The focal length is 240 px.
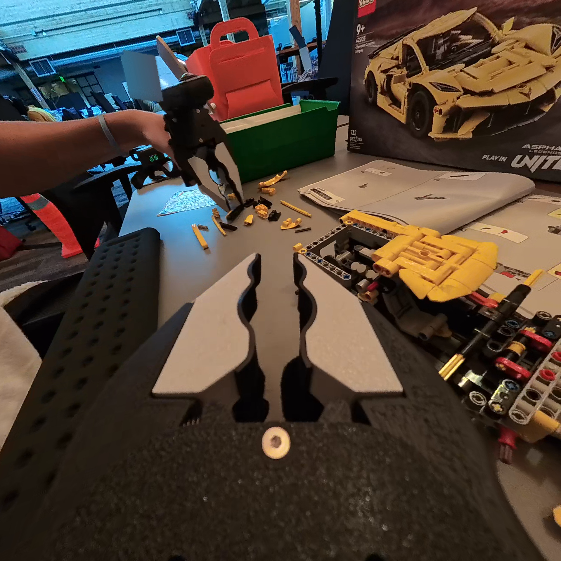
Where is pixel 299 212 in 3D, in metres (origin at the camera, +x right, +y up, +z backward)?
(0.031, 0.109, -0.379)

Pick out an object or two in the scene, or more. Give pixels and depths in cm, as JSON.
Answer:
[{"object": "red bag", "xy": [242, 66], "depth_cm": 84.4}, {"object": "black perforated panel", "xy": [106, 288], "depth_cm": 28.2}, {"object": "green bin", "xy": [282, 142], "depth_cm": 50.1}]

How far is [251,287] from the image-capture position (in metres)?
0.103

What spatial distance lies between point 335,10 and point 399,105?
126.1cm

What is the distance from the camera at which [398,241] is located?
0.176 metres

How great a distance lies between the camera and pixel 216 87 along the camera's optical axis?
853 mm

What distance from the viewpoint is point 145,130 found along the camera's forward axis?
375mm

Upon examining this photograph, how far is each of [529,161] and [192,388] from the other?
0.475 metres

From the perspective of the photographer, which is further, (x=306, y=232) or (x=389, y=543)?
(x=306, y=232)

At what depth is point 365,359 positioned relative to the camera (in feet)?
0.236

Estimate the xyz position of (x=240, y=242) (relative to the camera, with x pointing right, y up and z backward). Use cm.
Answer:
(-6.0, 5.7, -34.7)

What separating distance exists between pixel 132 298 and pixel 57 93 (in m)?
7.647

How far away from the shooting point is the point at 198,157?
39.3cm

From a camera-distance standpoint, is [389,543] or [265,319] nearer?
[389,543]

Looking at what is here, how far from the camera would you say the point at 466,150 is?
36.8 centimetres

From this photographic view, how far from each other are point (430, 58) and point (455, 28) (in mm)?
38

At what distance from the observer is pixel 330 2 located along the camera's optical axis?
4.793 meters

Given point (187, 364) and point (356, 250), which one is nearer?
point (187, 364)
